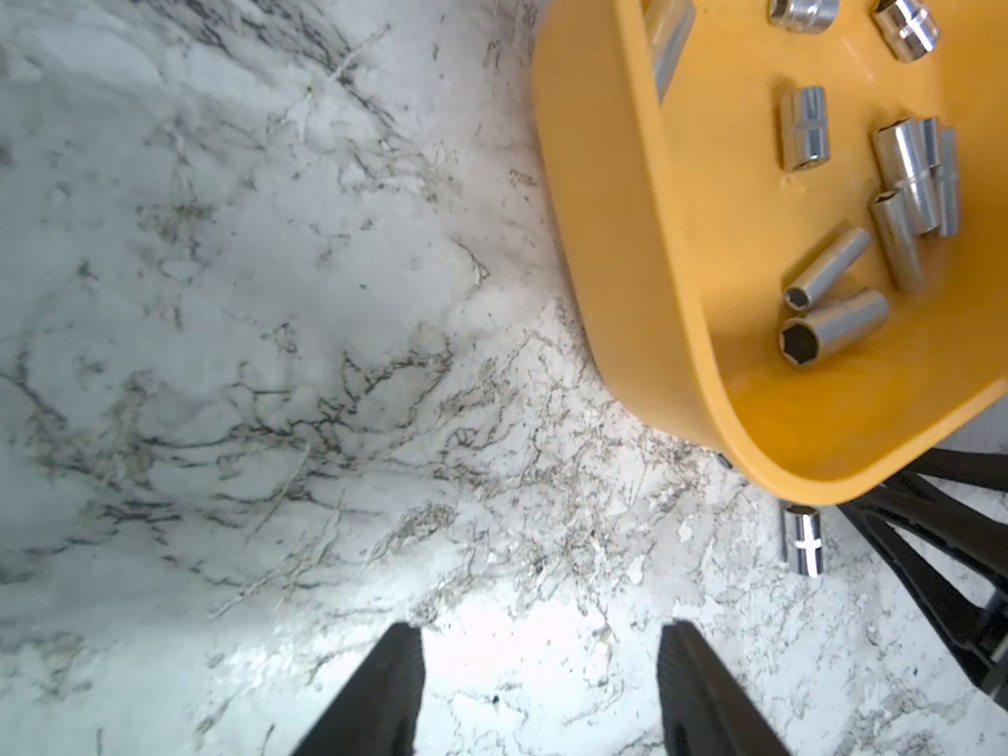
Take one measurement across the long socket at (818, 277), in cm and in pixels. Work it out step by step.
Real size ≈ 4.5 cm
Edge pixels: (790, 307), (864, 231)
Size in pixels = √((864 − 790)² + (307 − 231)²) = 106 px
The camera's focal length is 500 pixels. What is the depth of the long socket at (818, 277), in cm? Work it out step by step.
Depth = focal length × real size / size in pixels = 500 × 4.5 / 106 = 21.2 cm
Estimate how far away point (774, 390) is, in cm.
18.6
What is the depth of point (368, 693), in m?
0.07
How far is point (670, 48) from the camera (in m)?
0.16
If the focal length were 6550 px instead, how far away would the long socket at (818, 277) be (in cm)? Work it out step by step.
Depth = focal length × real size / size in pixels = 6550 × 4.5 / 106 = 278.1 cm
